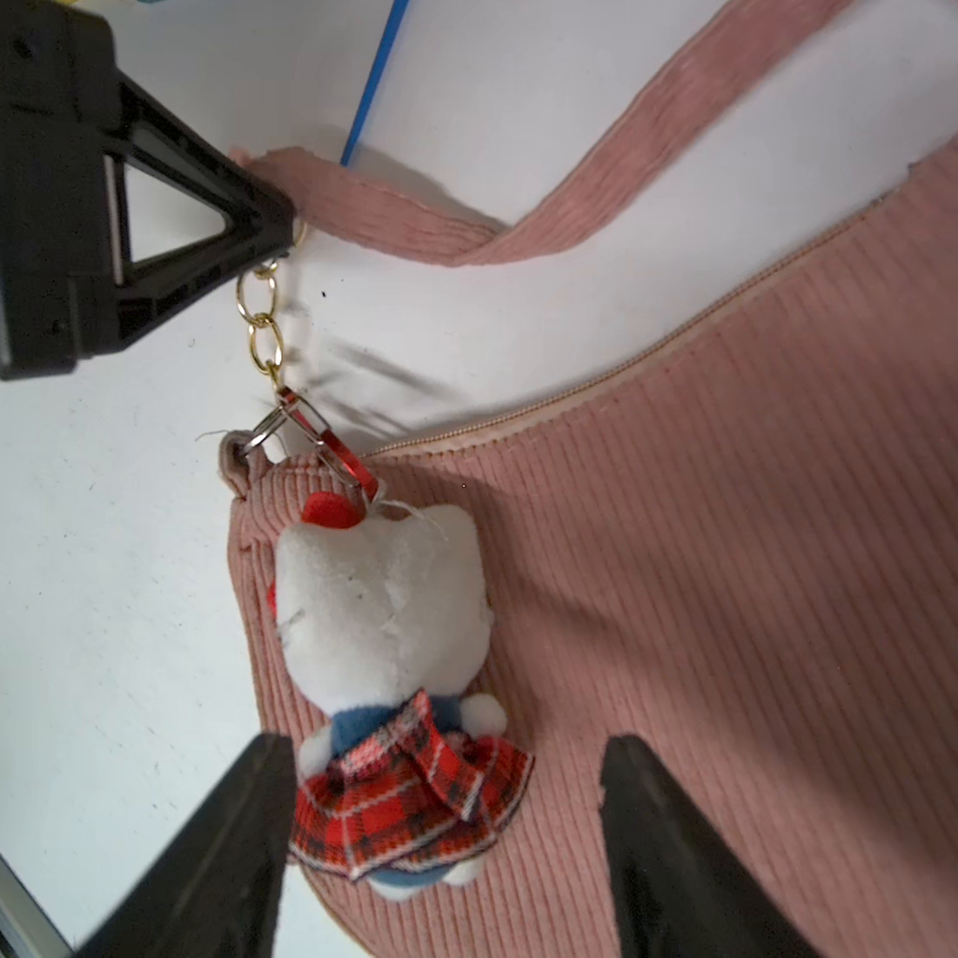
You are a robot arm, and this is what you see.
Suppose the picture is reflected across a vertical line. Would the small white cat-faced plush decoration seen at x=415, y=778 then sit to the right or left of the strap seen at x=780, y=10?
right
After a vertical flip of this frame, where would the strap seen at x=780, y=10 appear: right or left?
right
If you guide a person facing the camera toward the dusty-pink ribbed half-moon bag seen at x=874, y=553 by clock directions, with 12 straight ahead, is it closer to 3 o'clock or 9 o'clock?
9 o'clock
